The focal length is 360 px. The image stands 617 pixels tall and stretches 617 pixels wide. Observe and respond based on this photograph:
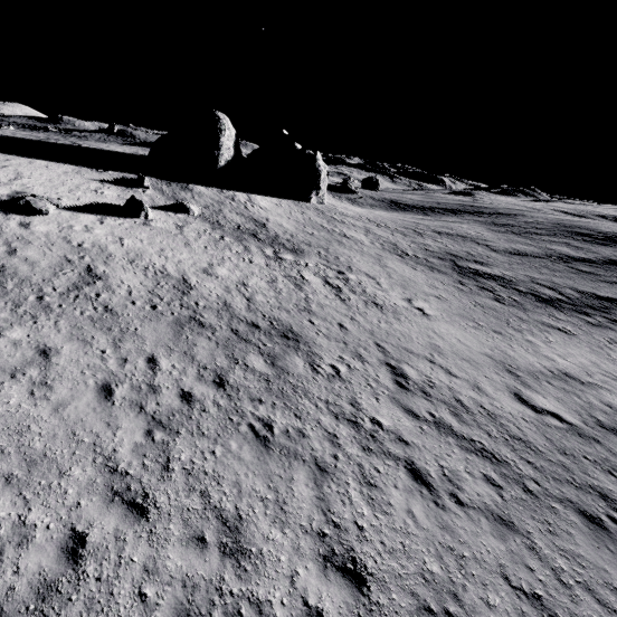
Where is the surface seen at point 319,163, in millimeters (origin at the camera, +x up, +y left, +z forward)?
(17421, -1245, 42610)

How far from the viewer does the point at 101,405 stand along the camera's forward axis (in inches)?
340

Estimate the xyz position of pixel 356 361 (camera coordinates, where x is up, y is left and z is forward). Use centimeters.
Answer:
(-197, -177, 1353)

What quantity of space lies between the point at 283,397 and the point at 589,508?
819 cm

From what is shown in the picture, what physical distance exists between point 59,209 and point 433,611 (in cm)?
2286

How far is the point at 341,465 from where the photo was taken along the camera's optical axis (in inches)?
346

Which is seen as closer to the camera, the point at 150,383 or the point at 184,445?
the point at 184,445

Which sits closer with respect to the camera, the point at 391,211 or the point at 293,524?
the point at 293,524

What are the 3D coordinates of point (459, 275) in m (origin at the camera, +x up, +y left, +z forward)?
(2.58, -11.65, 27.83)

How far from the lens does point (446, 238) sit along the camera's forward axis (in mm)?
40511

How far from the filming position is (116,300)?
1319 cm

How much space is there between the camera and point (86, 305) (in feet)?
40.3

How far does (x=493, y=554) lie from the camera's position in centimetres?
751

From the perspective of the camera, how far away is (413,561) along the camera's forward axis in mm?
7036

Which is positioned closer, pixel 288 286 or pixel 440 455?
pixel 440 455

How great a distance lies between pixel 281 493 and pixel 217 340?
626 centimetres

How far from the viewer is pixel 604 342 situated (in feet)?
64.8

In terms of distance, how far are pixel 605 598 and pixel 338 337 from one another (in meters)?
10.1

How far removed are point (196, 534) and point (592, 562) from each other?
27.0ft

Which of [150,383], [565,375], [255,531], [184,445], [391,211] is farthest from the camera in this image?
[391,211]

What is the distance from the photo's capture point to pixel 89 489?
679 centimetres

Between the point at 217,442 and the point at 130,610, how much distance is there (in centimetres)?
350

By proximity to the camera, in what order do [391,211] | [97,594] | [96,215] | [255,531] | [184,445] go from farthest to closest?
[391,211], [96,215], [184,445], [255,531], [97,594]
